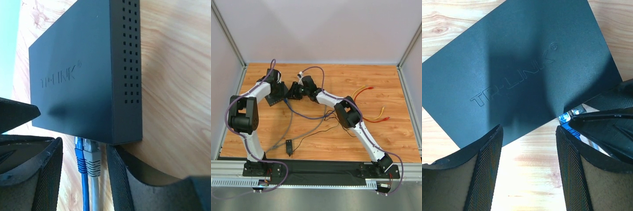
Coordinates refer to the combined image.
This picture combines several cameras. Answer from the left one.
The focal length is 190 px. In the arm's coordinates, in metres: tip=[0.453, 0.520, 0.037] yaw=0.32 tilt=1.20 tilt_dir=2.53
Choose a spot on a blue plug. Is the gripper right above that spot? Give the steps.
Blue plug: pixel (80, 155)
Spot straight below the gripper: (85, 141)
Gap right in the picture ≈ -0.011 m
Gap up in the picture ≈ -0.013 m
Picture right, in the arm's axes = (cos(yaw), sin(yaw)) = (cos(0.32), sin(0.32)) = (0.949, 0.315)
Picture up, in the arm's axes = (-sin(yaw), cos(yaw)) = (-0.315, 0.949)
Move = gap right × picture right + gap up × picture up = -0.011 × (0.949, 0.315) + (-0.013) × (-0.315, 0.949) = (-0.006, -0.016) m
Target = tip + move = (0.453, 0.520) + (-0.006, -0.016) = (0.447, 0.504) m
Distance to move = √((-0.006)² + (-0.016)²) = 0.017 m
Lined up (within 0.02 m)? 0.017 < 0.02, so yes
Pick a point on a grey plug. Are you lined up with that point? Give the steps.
Grey plug: pixel (93, 158)
Spot straight below the gripper: (85, 141)
Gap right in the picture ≈ 0.005 m
Gap up in the picture ≈ -0.012 m
Picture right, in the arm's axes = (cos(yaw), sin(yaw)) = (cos(0.32), sin(0.32)) = (0.949, 0.315)
Picture up, in the arm's axes = (-sin(yaw), cos(yaw)) = (-0.315, 0.949)
Move = gap right × picture right + gap up × picture up = 0.005 × (0.949, 0.315) + (-0.012) × (-0.315, 0.949) = (0.009, -0.010) m
Target = tip + move = (0.453, 0.520) + (0.009, -0.010) = (0.462, 0.510) m
Distance to move = √(0.009² + (-0.010)²) = 0.013 m
Lined up (within 0.02 m)? 0.013 < 0.02, so yes
